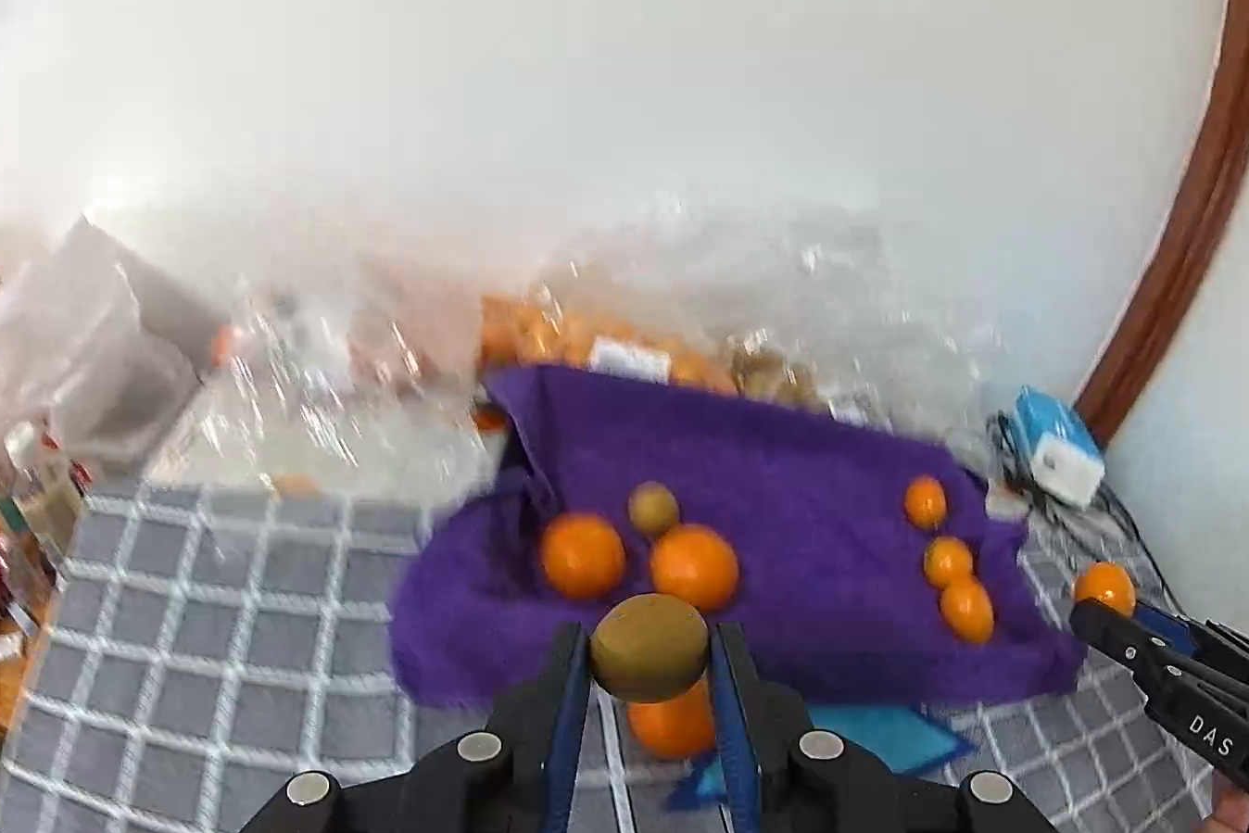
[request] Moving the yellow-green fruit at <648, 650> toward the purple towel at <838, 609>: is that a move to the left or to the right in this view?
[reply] right
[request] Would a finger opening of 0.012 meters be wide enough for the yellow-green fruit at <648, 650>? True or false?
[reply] false
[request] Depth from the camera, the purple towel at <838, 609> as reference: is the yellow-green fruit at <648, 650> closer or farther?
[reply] closer
